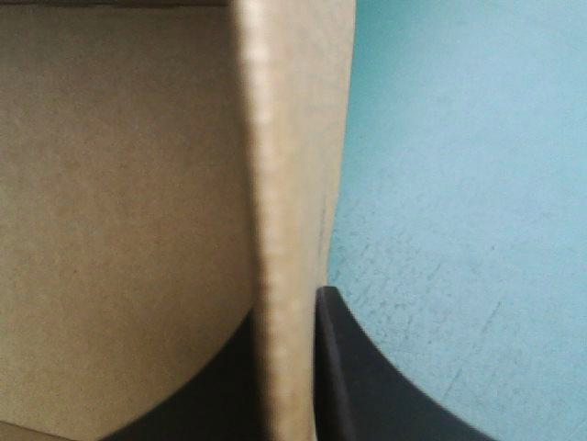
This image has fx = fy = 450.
What's the depth to the surface at (578,73)? No need to be exact.
=> about 37 cm
Now find how far the surface at (585,61) is from the surface at (393,315). No need to be exact.
=> about 26 cm
Compare the surface at (585,61) with the surface at (566,322): which one is closer to the camera?
=> the surface at (566,322)
From this vantage point, how far off is the surface at (540,138)? No need to be exact.
=> about 36 cm
I'd like to know the distance between the surface at (339,253) and the surface at (540,138). No need to be exact.
=> about 18 cm
